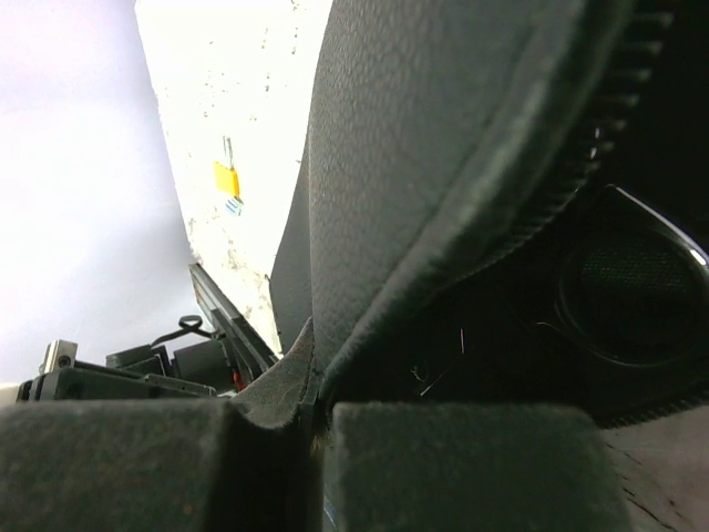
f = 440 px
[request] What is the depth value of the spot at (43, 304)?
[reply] The depth is 25.5 in.
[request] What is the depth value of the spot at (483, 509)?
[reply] The depth is 1.1 in.
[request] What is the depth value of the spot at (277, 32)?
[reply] The depth is 7.3 in.
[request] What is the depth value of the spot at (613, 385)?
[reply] The depth is 3.3 in.
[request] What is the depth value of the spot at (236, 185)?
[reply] The depth is 12.1 in.
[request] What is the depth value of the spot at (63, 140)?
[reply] The depth is 24.1 in.
